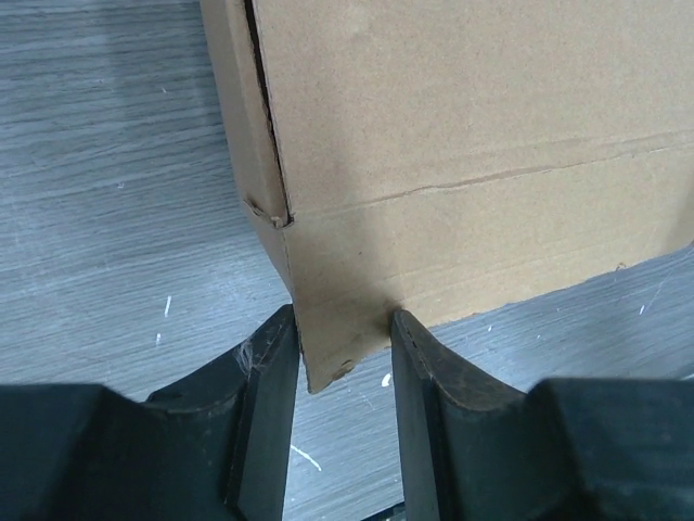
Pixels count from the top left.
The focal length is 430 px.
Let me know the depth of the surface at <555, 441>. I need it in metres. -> Approximately 0.038 m.
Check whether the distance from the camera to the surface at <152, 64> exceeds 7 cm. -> Yes.
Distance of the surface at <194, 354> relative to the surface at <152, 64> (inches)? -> About 5.2 in.
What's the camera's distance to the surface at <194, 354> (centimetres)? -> The surface at <194, 354> sits about 21.2 cm away.
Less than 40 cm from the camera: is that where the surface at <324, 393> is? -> Yes.
